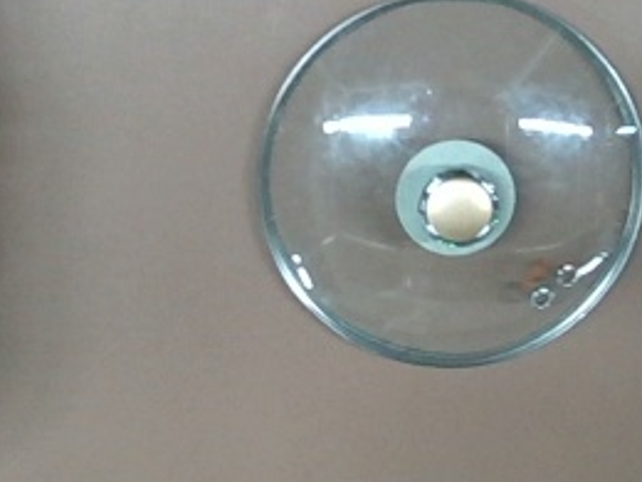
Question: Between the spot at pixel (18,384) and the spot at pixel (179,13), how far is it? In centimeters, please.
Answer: about 27.3 cm

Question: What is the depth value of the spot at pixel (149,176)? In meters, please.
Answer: about 0.610 m

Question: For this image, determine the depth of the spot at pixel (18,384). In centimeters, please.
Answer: about 65.6 cm

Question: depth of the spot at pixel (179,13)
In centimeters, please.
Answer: about 58.1 cm

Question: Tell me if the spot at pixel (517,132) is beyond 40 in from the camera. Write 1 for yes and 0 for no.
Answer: 0

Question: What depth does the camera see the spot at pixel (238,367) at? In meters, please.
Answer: about 0.642 m

